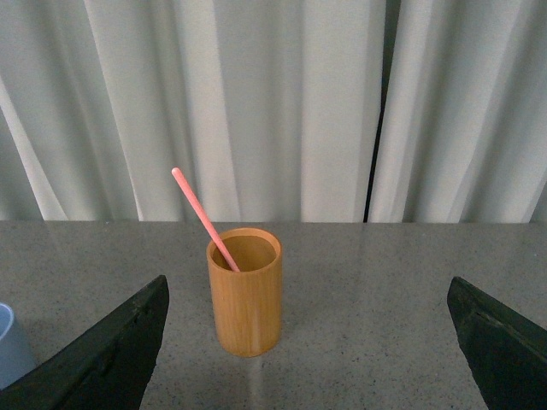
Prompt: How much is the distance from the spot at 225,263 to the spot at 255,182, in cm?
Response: 25.8 centimetres.

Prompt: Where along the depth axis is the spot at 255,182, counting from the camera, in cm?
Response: 61.9 centimetres.

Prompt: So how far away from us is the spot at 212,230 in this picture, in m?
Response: 0.368 metres.

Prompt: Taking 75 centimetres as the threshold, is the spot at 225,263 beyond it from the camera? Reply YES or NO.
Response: NO.

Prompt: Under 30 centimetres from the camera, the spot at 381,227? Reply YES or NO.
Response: NO.

